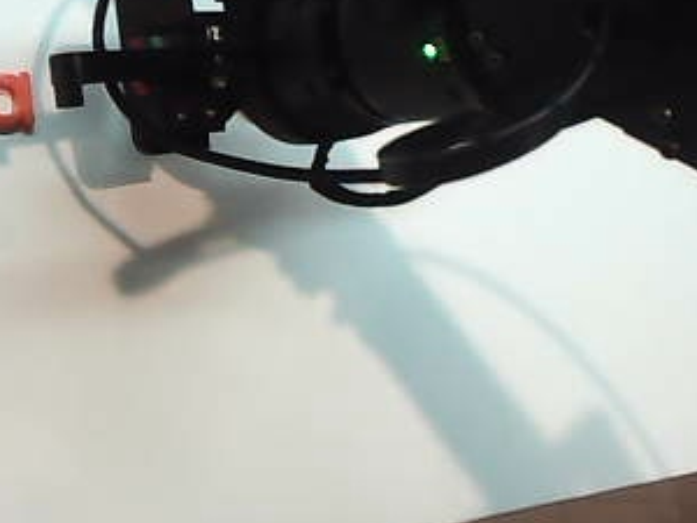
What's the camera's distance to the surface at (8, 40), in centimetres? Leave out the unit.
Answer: 43.0
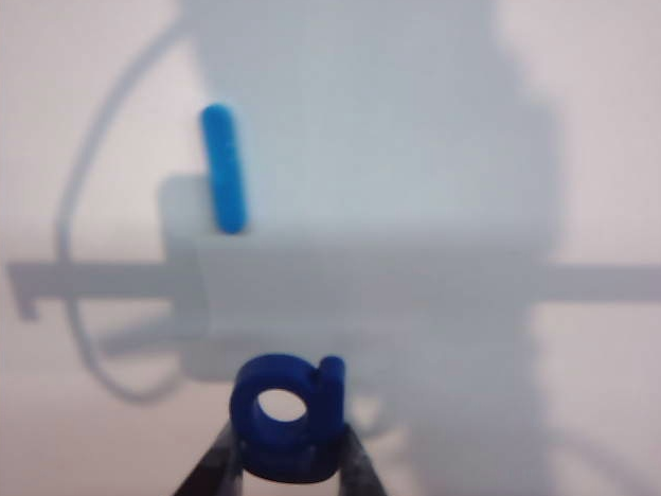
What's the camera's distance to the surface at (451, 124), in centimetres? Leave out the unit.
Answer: 12.0
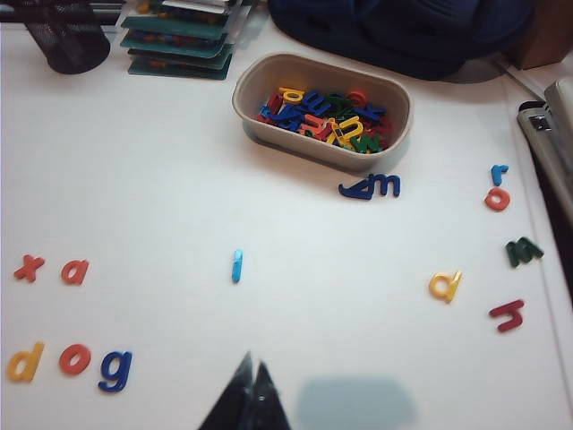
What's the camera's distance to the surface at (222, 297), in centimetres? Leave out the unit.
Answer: 37.8
